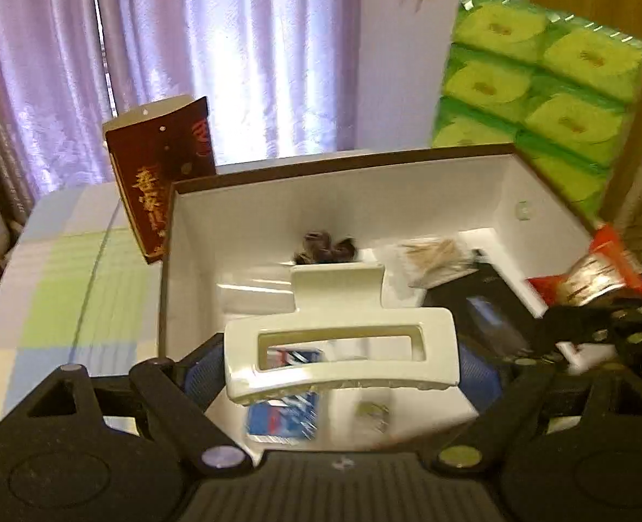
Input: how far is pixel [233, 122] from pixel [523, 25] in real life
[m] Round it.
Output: 1.13
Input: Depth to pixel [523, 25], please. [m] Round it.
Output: 0.40
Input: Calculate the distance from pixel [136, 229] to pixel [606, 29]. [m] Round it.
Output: 0.58
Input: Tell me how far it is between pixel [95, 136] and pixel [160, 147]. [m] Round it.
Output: 1.18
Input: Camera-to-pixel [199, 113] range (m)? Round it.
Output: 0.34
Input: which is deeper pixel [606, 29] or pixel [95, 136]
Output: pixel [95, 136]
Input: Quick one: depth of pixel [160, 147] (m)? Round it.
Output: 0.33
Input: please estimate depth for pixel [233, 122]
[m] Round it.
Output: 1.35
